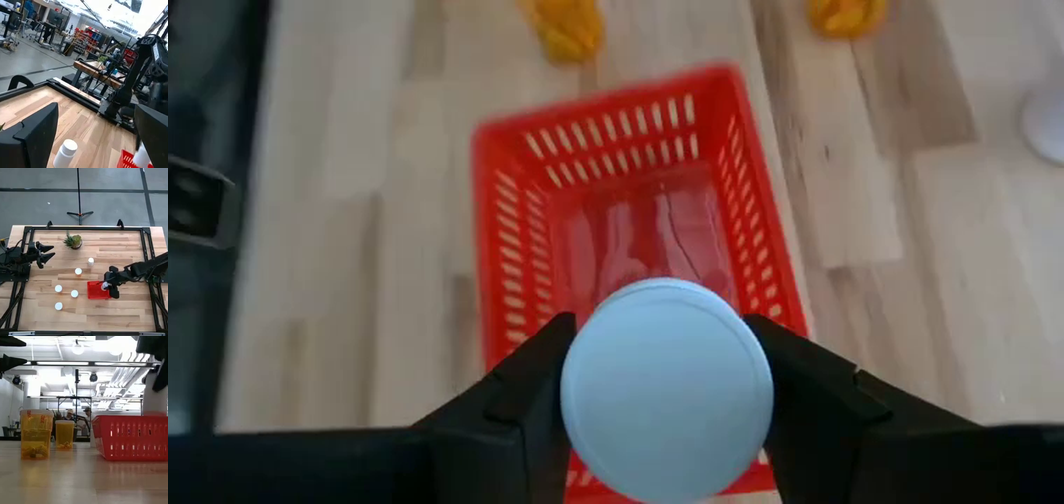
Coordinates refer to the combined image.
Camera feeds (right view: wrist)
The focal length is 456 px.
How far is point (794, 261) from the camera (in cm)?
20.8
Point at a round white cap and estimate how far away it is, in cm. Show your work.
Location: (666, 385)
Edges: (590, 318), (743, 471)
Size in the image = sqrt((743 - 590)^2 + (471 - 318)^2) = 216 px
True size: about 3.7 cm
Depth = focal length * true size / size in the image = 456 * 3.7 / 216 = 7.8 cm
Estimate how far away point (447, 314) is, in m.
0.234
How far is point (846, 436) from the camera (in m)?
0.063
